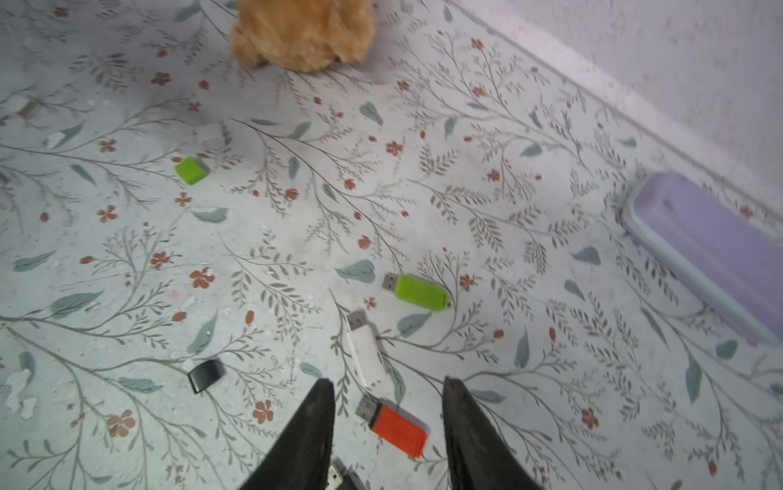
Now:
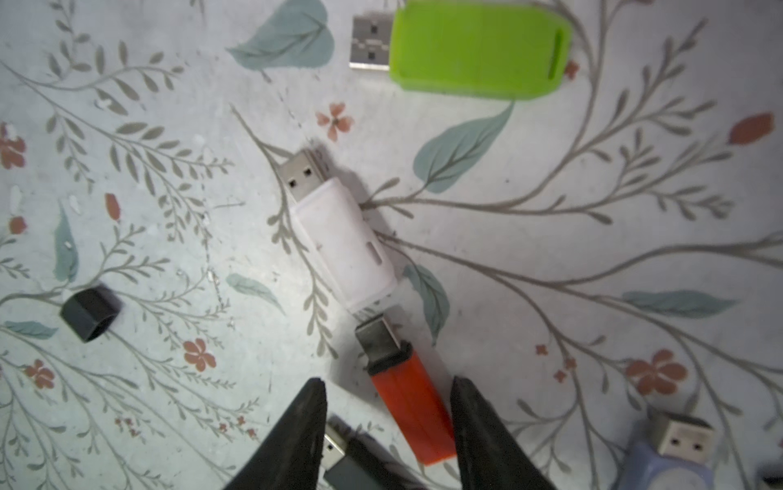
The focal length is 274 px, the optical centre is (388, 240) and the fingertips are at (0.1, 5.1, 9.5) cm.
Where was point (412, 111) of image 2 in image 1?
[399, 306]
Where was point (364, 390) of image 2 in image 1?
[358, 440]
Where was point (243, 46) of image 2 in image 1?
[341, 269]
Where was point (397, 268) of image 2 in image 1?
[385, 368]
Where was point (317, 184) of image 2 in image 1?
[361, 325]
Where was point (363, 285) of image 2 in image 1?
[373, 372]
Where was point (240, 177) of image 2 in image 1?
[323, 316]
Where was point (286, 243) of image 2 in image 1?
[336, 350]
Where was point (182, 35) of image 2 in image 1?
[317, 259]
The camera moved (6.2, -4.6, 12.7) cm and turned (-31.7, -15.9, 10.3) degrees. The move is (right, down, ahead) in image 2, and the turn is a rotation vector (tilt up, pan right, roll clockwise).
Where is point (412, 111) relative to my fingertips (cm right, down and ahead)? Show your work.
Match in image 1: (399, 306)
Lens distortion: small
Without the rotation = (399, 306) rotated by (31.7, 15.9, -10.3) degrees = (479, 138)
Parallax in x = 479 - 412 = 67 px
Pixels from centre = 479 - 388 = 91 px
Depth = (focal length * move right - pixels from centre * move ahead) / parallax = (274 * 6.2 - 91 * 12.7) / 67 = (1698.8 - 1155.7) / 67 = 543.1 / 67 = 8.1 cm
Right of the camera ≈ 0.7 cm
Down from the camera ≈ -3.5 cm
Offset = (right, down, depth) - fingertips = (0.7, -3.5, 8.1) - (0.1, 5.1, 9.5) = (0.6, -8.6, -1.4) cm
Between the fingers? no
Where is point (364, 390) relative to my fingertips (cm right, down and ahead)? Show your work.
Match in image 1: (358, 440)
Lens distortion: small, but non-square pixels can throw off triangulation
Estimated depth ≈ 10.4 cm
Right of the camera ≈ -0.9 cm
Down from the camera ≈ 5.3 cm
Offset = (right, down, depth) - fingertips = (-0.9, 5.3, 10.4) - (0.1, 5.1, 9.5) = (-1.0, 0.2, 0.9) cm
Between the fingers? maybe
